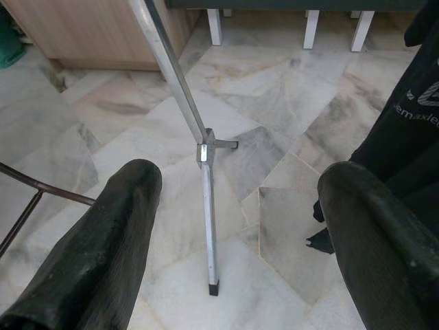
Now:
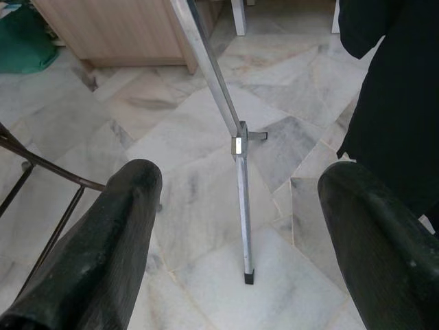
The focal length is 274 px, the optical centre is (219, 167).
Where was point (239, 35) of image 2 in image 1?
[214, 45]
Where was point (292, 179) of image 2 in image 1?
[260, 188]
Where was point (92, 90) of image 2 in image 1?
[60, 91]
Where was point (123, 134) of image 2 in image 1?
[90, 138]
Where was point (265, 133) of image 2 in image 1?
[236, 142]
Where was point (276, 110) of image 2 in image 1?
[248, 120]
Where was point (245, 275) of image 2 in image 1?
[210, 286]
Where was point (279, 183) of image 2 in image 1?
[247, 192]
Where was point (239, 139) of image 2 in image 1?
[204, 147]
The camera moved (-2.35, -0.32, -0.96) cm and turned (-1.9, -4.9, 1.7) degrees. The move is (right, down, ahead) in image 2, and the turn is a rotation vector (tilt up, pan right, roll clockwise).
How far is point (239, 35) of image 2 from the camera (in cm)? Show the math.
In image 1: (214, 45)
Lens distortion: small
Without the rotation = (214, 45) rotated by (1.9, 4.9, -1.7) degrees = (234, 34)
Disparity in x = 234 - 239 = -5 px, too small to triangulate
Estimated depth ≈ 120.2 cm
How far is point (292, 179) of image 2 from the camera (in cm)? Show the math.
In image 1: (260, 188)
Lens distortion: small
Without the rotation = (260, 188) rotated by (1.9, 4.9, -1.7) degrees = (285, 178)
Disparity in x = 285 - 292 = -7 px, too small to triangulate
Estimated depth ≈ 82.3 cm
